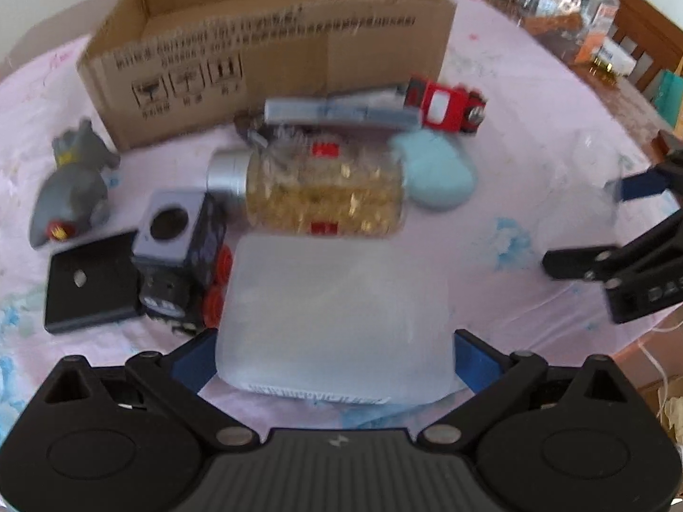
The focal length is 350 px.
- If the capsule bottle at column 316, row 191 and the dark toy train traded places, would the capsule bottle at column 316, row 191 end up to the left or right of the dark toy train?
= left
- Sliding the capsule bottle at column 316, row 191 straight sideways in the image until it meets the dark toy train, which direction would it travel: left or right?
= left
